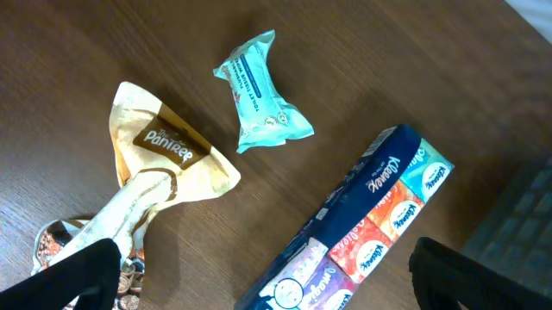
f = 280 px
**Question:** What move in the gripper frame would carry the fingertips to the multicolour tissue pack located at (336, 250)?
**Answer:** 58 millimeters to the right, 127 millimeters down, 130 millimeters forward

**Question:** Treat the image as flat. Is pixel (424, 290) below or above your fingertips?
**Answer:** below

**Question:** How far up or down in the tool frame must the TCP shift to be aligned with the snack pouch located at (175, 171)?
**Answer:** 61 millimeters down

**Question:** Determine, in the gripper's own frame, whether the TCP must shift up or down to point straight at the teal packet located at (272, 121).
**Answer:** down

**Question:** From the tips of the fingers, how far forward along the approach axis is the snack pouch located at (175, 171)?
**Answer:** 165 millimeters

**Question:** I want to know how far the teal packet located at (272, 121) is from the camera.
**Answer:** 284 millimeters

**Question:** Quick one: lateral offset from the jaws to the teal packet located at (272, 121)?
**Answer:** 3 millimeters to the left

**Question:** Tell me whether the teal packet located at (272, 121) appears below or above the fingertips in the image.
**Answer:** above

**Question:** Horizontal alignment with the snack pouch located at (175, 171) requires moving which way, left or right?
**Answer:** left

